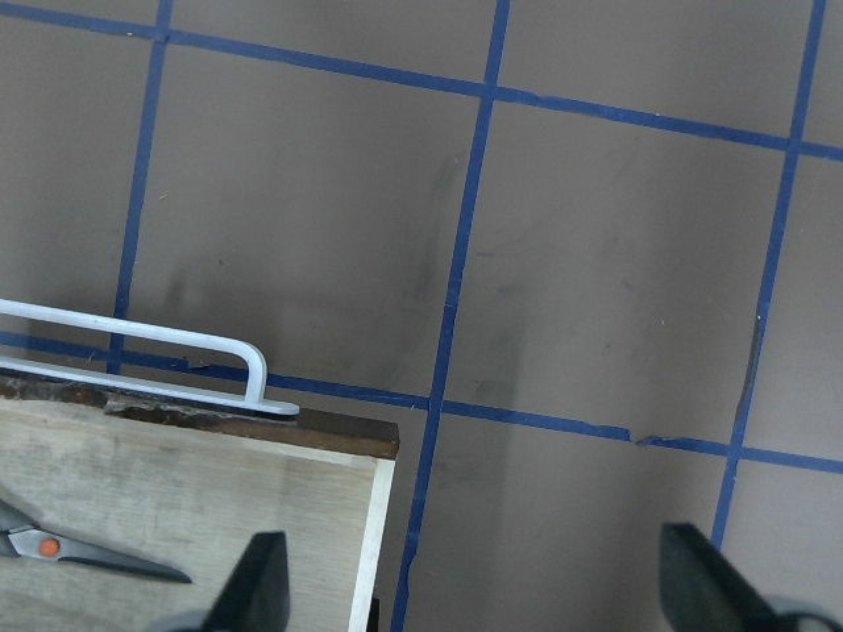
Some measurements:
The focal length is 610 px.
Input: how far from the white bar handle at pixel <112, 325> are the gripper tips right now
Output: Roughly 23.9 cm.
Input: left or right to line up w/ the scissors at pixel <24, 539>?
Output: I'm going with left.
Input: The scissors at pixel <24, 539>: how far in front of the fingers, along the direction the hand points?
Output: Approx. 17.2 cm.
